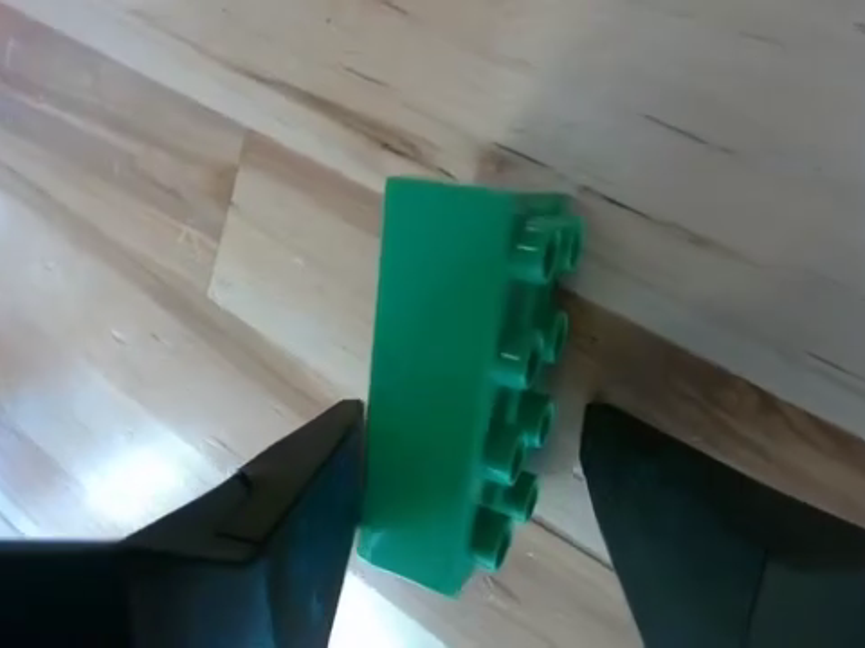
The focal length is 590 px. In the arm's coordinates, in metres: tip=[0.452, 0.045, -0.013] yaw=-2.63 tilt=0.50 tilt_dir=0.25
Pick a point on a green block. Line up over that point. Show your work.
Green block: at (456, 387)
Where the gripper would land: (486, 431)
Offset right in the image ≈ 0.006 m (measured in the arm's xy plane; from this camera angle, the point appears left of the landing spot)
Offset up in the image ≈ 0.017 m
Image right, in the arm's axes = (cos(yaw), sin(yaw)) = (cos(-2.63), sin(-2.63)) = (-0.872, -0.490)
Image up, in the arm's axes = (-sin(yaw), cos(yaw)) = (0.490, -0.872)
Move = offset right × image right + offset up × image up = 0.006 × (-0.872, -0.490) + 0.017 × (0.490, -0.872) = (0.003, -0.018) m
New position = tip + move = (0.452, 0.045) + (0.003, -0.018) = (0.455, 0.027) m
Length of the move = √(0.003² + (-0.018)²) = 0.018 m
Lined up already (within 0.02 m)? 0.018 < 0.02, so yes
